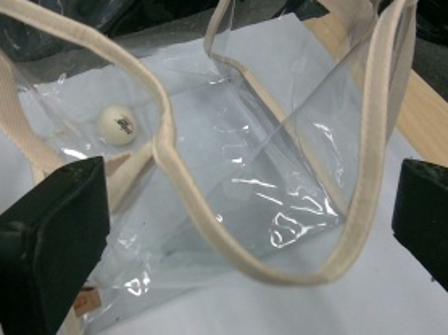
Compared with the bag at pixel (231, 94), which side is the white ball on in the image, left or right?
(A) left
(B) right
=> A
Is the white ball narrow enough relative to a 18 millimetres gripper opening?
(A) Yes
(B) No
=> B
